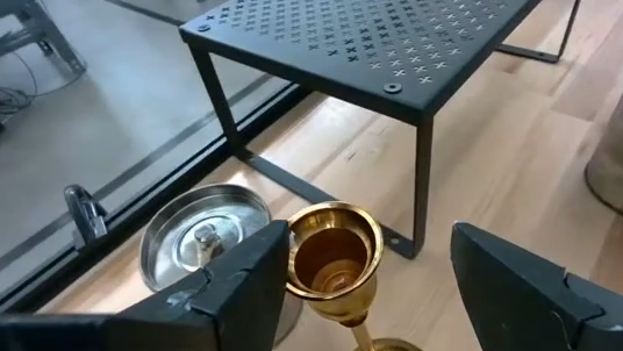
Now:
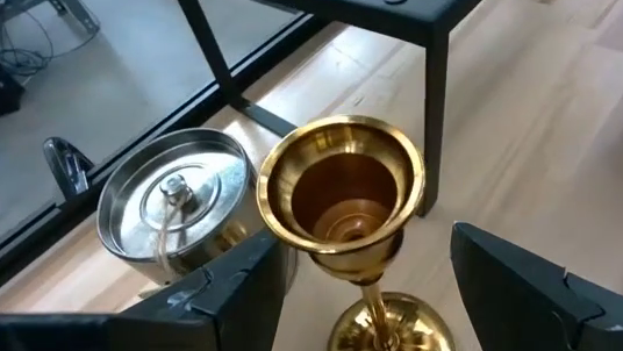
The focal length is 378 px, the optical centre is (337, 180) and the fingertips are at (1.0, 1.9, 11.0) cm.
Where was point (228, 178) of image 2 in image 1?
[250, 226]
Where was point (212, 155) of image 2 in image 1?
[235, 206]
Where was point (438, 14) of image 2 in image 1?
[426, 103]
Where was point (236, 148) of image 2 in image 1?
[256, 200]
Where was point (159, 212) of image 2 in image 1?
[192, 256]
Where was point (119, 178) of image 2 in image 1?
[155, 225]
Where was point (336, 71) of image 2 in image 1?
[331, 127]
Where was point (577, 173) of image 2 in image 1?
[540, 221]
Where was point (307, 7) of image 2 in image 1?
[319, 86]
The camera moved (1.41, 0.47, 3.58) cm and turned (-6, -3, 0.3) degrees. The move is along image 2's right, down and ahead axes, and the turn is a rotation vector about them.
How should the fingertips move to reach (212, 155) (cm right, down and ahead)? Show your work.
In image 1: (235, 206)
Lens distortion: small
Without the rotation = (235, 206) rotated by (6, 3, -0.3) degrees = (256, 167)
Parallax in x = 256 - 212 = 44 px
Pixels from centre = 256 - 337 = -81 px
Depth = (focal length * move right - pixels from centre * move ahead) / parallax = (378 * 1.41 - (-81) * 3.58) / 44 = (532.98 - (-289.98)) / 44 = 822.96 / 44 = 18.7 cm
Right of the camera = (x - centre x) * depth / focal length = (212 - 337) * 18.7 / 378 = -6.2 cm
Down from the camera = (y - centre y) * depth / focal length = (155 - 180) * 18.7 / 378 = -1.2 cm
From the fingertips = (right, down, depth) - fingertips = (-6.2, -1.2, 18.7) - (1.0, 1.9, 11.0) = (-7.2, -3.1, 7.7) cm
Between the fingers? no
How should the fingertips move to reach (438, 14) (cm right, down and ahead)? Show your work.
In image 1: (426, 103)
Lens distortion: small
Without the rotation = (426, 103) rotated by (6, 3, -0.3) degrees = (449, 59)
Parallax in y = 59 - 14 = 45 px
Pixels from centre = 59 - 180 = -121 px
Depth = (focal length * move down - pixels from centre * move ahead) / parallax = (378 * 0.47 - (-121) * 3.58) / 45 = (177.66 - (-433.18)) / 45 = 610.84 / 45 = 13.6 cm
Right of the camera = (x - centre x) * depth / focal length = (438 - 337) * 13.6 / 378 = 3.6 cm
Down from the camera = (y - centre y) * depth / focal length = (14 - 180) * 13.6 / 378 = -6.0 cm
From the fingertips = (right, down, depth) - fingertips = (3.6, -6.0, 13.6) - (1.0, 1.9, 11.0) = (2.6, -7.9, 2.6) cm
Between the fingers? no
